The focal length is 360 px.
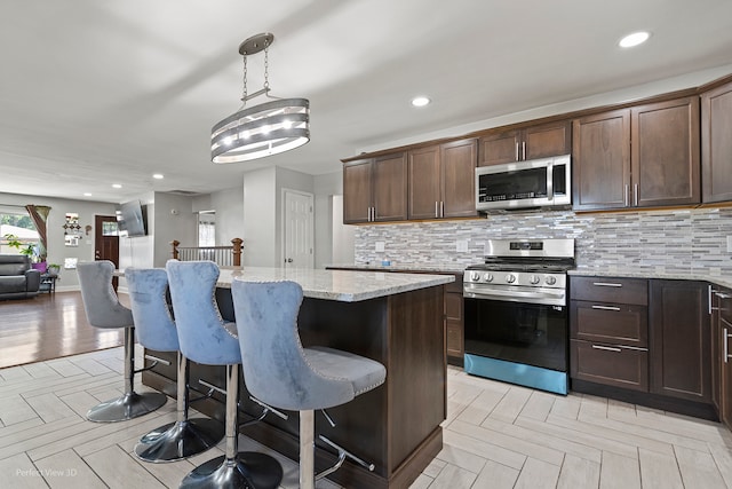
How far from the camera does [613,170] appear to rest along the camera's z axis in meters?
2.88

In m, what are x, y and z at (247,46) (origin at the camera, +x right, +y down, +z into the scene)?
(-0.79, -1.32, 2.38)

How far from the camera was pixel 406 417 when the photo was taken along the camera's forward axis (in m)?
1.70

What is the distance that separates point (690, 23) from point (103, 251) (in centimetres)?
1243

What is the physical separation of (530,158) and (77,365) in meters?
4.70

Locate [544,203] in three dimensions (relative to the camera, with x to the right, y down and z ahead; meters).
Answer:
(1.57, -0.36, 3.12)

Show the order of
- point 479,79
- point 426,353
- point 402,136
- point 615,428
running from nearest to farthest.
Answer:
point 426,353 < point 615,428 < point 479,79 < point 402,136

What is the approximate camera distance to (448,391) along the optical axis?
2893mm

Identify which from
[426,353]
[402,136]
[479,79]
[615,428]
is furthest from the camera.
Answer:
[402,136]

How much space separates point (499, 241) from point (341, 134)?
2.19 meters

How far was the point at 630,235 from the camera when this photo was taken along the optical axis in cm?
306

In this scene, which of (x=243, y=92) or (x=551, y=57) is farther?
(x=243, y=92)

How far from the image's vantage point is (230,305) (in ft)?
7.63

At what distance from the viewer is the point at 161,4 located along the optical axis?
1985mm

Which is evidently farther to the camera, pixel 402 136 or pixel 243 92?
pixel 402 136

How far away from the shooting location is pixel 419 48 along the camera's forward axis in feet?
8.07

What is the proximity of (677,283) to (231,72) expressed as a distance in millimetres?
3569

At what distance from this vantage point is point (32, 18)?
2127mm

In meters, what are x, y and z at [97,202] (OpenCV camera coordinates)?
(-7.52, -1.19, 9.98)

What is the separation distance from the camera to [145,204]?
340 inches

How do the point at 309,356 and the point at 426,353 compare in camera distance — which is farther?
the point at 426,353

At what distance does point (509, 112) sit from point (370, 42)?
187cm

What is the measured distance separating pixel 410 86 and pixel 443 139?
89cm
